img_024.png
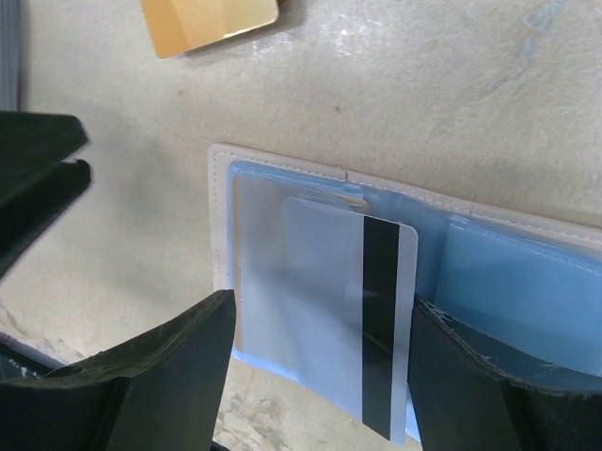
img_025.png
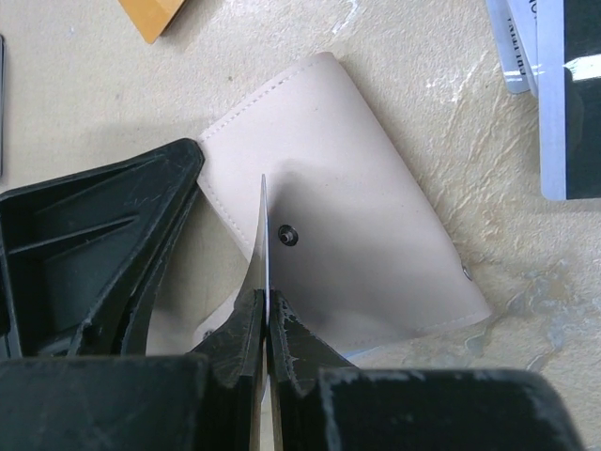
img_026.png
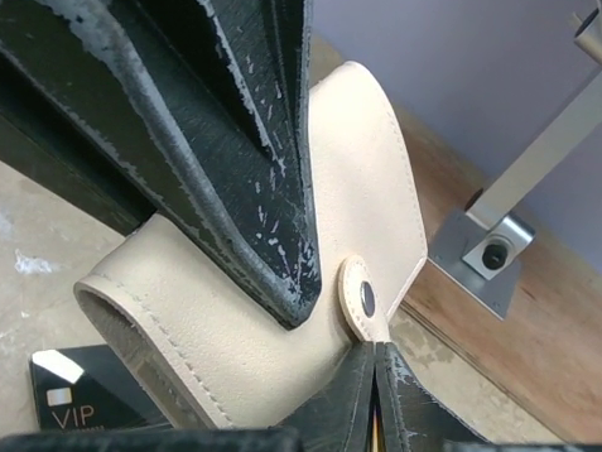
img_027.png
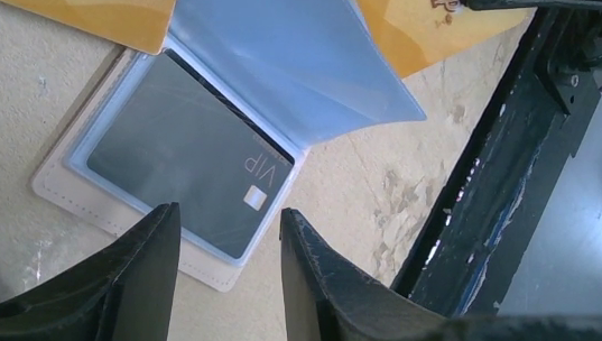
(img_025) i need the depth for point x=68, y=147 about 22.3 centimeters
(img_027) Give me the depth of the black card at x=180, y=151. about 19.8 centimeters
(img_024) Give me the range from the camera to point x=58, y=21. about 18.3 centimeters
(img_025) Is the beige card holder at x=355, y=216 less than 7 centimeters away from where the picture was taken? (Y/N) N
